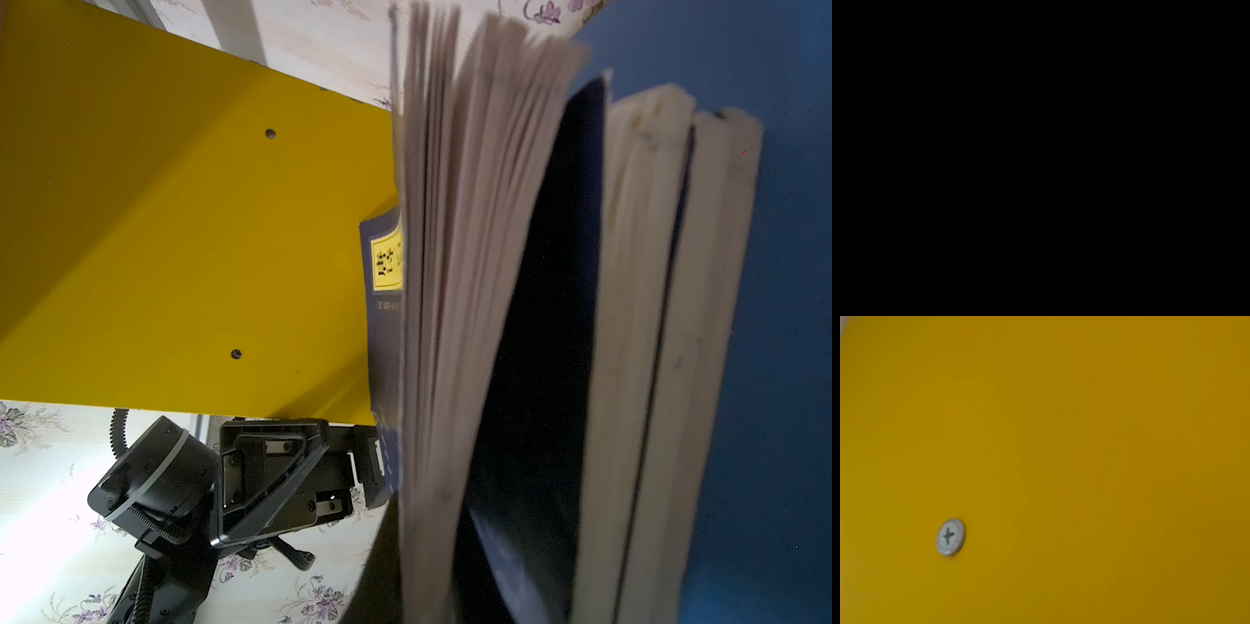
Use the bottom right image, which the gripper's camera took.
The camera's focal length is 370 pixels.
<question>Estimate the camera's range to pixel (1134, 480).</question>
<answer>about 80mm</answer>
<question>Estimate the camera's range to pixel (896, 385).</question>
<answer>about 165mm</answer>
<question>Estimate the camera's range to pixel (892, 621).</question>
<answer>about 112mm</answer>
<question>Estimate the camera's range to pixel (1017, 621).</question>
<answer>about 85mm</answer>
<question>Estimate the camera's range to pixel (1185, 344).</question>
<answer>about 85mm</answer>
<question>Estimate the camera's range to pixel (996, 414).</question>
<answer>about 118mm</answer>
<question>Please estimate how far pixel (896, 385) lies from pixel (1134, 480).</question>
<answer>about 124mm</answer>
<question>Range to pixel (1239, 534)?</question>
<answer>about 64mm</answer>
